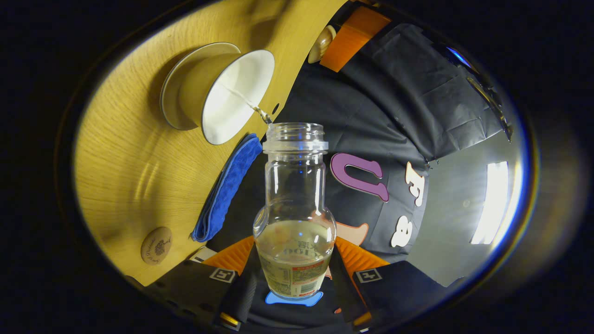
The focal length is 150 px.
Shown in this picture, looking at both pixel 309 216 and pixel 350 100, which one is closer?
pixel 309 216

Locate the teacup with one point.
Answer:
[229,95]

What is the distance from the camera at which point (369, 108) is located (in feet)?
2.625

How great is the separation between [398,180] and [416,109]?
551 mm

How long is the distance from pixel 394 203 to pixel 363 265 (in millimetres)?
886

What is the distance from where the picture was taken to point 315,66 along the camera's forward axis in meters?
0.725

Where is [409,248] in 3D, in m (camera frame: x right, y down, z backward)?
(0.855, 0.670, -0.724)

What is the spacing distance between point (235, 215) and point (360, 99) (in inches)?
39.01

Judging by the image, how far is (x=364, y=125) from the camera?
835 millimetres

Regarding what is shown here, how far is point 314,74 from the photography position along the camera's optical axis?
2.445 ft

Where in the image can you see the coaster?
(156, 245)

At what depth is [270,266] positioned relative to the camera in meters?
0.086

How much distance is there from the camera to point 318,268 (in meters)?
0.082

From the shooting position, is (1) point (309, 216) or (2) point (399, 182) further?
(2) point (399, 182)

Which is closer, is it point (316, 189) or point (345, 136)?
point (316, 189)

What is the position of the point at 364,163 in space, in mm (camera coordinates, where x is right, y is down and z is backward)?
(364, -43, -739)

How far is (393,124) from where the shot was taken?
2.831 ft

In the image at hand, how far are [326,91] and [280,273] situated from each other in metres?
0.953

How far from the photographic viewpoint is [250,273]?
0.241ft

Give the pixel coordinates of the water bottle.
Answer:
(294, 222)
